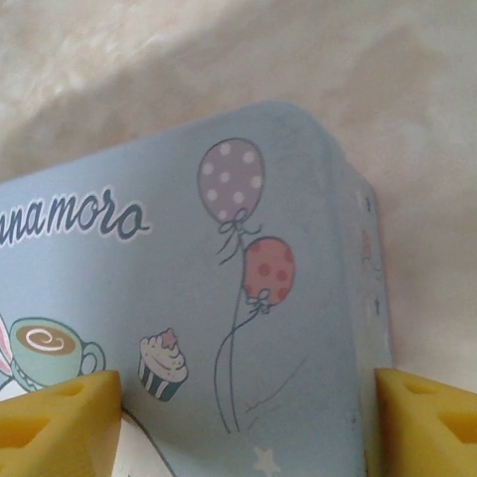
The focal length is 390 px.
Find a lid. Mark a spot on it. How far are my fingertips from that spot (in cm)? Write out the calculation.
Where the fingertips would meet: pixel (242, 390), depth ≈ 9.3 cm
Lid: pixel (169, 297), depth ≈ 8.5 cm
Forward = object depth − fingertip depth = 8.5 − 9.3 = -0.8 cm
Right of the fingertips ≈ -1.6 cm
Down from the fingertips ≈ -2.3 cm
Total distance = √(forward² + right² + down²) = √((-0.8)² + (-1.6)² + (-2.3)²) = 2.9 cm
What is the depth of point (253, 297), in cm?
7.6
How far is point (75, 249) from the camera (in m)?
0.10
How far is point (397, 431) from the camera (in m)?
0.07
